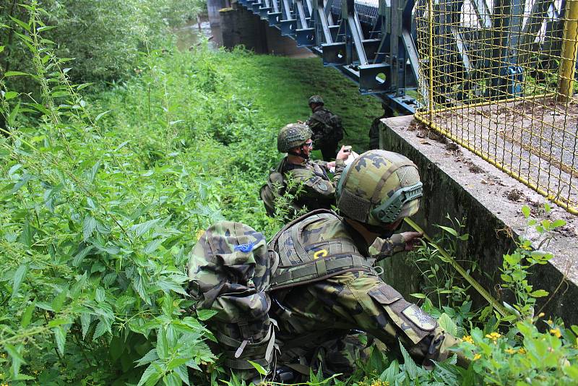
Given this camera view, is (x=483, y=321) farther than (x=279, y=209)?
No

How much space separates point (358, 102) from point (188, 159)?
7.47m

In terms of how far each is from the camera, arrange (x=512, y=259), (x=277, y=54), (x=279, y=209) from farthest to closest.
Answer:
(x=277, y=54)
(x=279, y=209)
(x=512, y=259)

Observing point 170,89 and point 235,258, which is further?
point 170,89

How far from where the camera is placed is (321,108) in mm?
8461

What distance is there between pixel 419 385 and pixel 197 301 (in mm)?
1001

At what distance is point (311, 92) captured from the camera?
1432 cm

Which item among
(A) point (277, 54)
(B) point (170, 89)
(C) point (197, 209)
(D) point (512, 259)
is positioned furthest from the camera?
(A) point (277, 54)

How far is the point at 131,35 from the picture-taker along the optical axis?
427 inches

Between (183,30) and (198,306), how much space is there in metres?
33.1

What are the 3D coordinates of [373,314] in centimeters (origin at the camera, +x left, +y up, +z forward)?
(-38, -55, 216)

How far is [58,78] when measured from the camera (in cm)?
304

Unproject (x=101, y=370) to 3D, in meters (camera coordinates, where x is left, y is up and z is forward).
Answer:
(0.87, -0.82, 2.21)

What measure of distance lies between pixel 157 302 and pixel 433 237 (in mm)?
1905

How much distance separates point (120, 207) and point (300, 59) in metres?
18.6

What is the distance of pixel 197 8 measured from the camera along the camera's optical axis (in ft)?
69.3

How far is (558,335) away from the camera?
4.50 feet

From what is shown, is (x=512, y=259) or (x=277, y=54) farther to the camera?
(x=277, y=54)

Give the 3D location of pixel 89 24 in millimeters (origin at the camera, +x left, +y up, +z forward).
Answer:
(4042, 3412, 9711)

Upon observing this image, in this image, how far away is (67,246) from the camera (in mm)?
2420

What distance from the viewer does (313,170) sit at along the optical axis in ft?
16.6

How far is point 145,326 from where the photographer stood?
1.95 metres

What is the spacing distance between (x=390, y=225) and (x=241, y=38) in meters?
22.7
